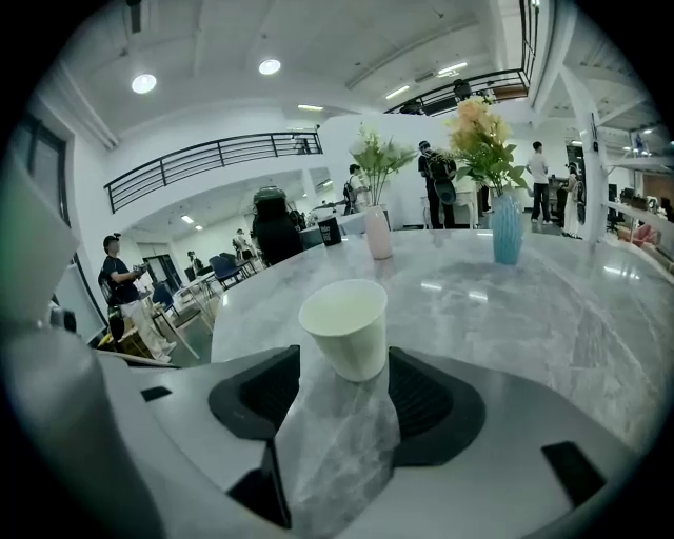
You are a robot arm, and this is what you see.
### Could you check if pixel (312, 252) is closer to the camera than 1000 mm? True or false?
true

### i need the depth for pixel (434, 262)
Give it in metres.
around 0.296 m

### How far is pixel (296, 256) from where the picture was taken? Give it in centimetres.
around 68.3 cm

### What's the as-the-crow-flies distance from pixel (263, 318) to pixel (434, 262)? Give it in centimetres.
around 35.1 cm

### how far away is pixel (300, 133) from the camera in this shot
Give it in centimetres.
around 387.2 cm

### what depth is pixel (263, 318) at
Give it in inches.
around 10.8 in

